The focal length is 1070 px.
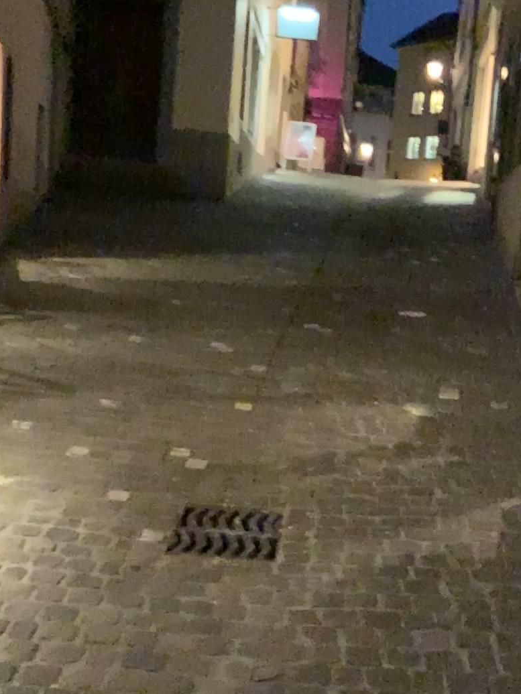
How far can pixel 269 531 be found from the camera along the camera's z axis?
12.1 ft

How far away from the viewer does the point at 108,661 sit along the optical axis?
276 cm

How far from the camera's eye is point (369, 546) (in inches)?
141

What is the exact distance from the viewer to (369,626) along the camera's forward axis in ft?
9.88

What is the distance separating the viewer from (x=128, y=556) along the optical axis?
3421 millimetres

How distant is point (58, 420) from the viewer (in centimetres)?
469

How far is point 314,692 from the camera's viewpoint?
266 cm
